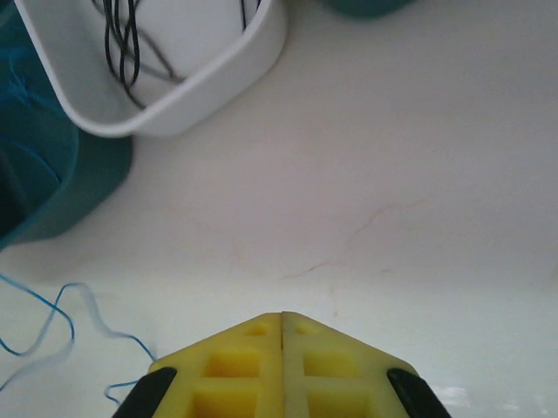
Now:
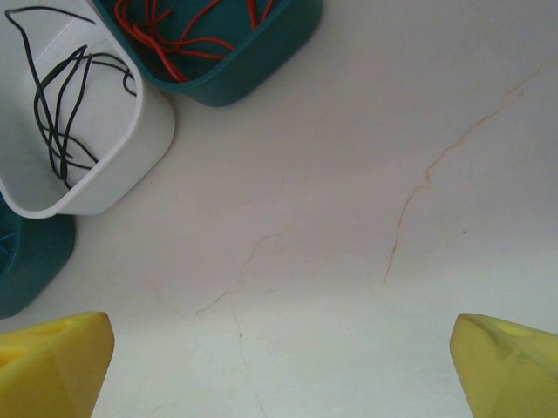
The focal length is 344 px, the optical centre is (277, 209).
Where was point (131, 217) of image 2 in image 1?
[208, 146]
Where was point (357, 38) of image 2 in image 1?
out of view
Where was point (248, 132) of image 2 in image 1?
[389, 62]
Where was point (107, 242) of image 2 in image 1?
[173, 172]
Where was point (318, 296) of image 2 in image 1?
[448, 290]
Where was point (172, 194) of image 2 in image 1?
[267, 127]
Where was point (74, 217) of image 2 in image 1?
[131, 133]
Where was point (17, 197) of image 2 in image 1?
[75, 101]
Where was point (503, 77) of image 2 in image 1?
out of view
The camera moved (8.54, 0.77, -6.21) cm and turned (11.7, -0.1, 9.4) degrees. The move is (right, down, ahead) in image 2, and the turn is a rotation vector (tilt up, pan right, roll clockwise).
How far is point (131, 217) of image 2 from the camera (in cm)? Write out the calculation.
Same point in image 1: (208, 146)
Lens distortion: small
Without the rotation = (208, 146) rotated by (-11.7, 0.1, -9.4) degrees = (206, 228)
Shift in x = 206 - 131 = 75 px
Pixels from centre = 206 - 277 = -71 px
Depth = (focal length * move right - pixels from centre * move ahead) / shift = (344 * 8.54 - (-71) * (-6.21)) / 75 = (2937.76 - 440.91) / 75 = 2496.85 / 75 = 33.3 cm
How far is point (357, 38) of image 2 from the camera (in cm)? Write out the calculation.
Same point in image 1: out of view, so can't triangulate
Estimated depth ≈ 27.5 cm
